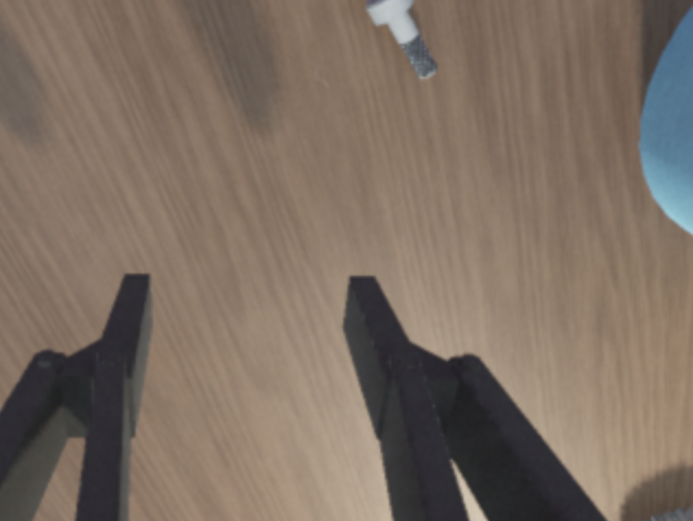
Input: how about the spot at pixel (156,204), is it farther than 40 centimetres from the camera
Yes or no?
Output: no
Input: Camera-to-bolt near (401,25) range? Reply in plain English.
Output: The camera is 16.6 centimetres from the bolt near (401,25).
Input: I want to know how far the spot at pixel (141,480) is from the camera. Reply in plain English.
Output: Roughly 25.0 centimetres from the viewpoint.
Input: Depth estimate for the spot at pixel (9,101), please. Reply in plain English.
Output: The spot at pixel (9,101) sits about 15.8 centimetres away.
